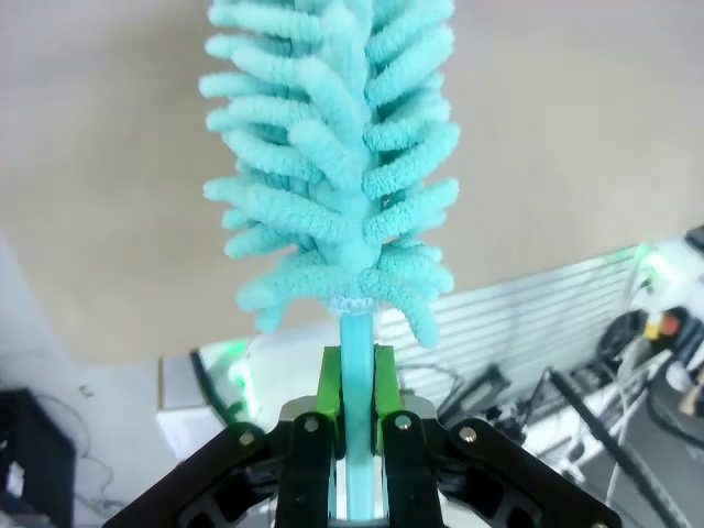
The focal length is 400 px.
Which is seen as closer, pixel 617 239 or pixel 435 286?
pixel 435 286

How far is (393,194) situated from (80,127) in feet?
0.65

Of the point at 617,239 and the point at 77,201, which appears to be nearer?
the point at 77,201

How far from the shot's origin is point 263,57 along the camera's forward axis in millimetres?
89

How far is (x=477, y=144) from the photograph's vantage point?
0.28 metres

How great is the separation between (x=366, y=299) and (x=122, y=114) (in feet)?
0.61

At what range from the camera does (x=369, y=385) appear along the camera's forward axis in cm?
12.4

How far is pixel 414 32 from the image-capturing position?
90 mm

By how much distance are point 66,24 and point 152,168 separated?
0.358 feet

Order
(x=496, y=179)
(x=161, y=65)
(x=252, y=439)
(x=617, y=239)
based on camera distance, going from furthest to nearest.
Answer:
(x=617, y=239) > (x=496, y=179) > (x=161, y=65) > (x=252, y=439)

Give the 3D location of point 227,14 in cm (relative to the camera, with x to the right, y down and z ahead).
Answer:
(-3.7, -7.5, 8.9)

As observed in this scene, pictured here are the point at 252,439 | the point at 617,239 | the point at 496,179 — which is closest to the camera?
the point at 252,439

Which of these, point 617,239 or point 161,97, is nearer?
point 161,97

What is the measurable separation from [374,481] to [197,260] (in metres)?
0.19

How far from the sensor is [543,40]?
24.8cm

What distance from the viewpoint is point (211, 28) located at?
178mm

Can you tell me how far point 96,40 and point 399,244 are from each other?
0.669ft

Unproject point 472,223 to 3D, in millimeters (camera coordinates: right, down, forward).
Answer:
(95, -51, 324)

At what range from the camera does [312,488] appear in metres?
0.08

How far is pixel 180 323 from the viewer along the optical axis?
27.7cm

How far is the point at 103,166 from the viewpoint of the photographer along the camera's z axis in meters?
0.20

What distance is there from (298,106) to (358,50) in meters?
0.02

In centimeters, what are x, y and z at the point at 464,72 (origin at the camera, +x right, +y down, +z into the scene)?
(7.4, -14.9, 24.5)
